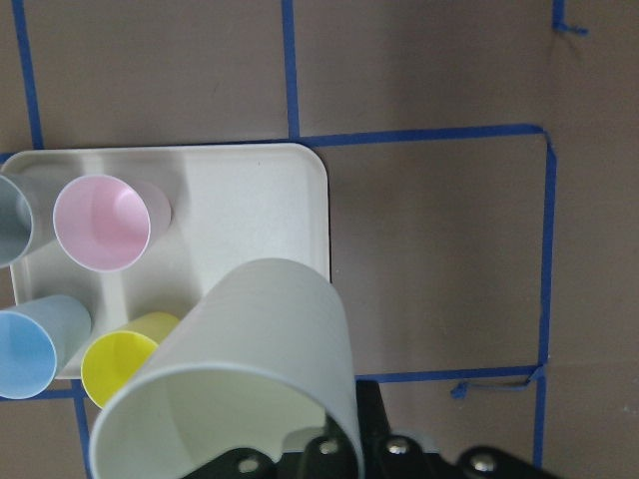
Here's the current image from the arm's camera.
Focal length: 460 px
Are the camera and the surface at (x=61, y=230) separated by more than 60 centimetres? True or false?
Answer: false
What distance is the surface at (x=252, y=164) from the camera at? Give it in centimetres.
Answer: The camera is 43.3 centimetres from the surface at (x=252, y=164).
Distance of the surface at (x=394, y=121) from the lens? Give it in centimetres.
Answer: Maybe 42.8 centimetres.
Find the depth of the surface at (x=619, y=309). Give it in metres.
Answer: The depth is 0.461 metres.
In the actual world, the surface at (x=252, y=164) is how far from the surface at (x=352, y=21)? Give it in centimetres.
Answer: roughly 15.6 centimetres
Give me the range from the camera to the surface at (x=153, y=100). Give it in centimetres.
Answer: About 42.4 centimetres from the camera.
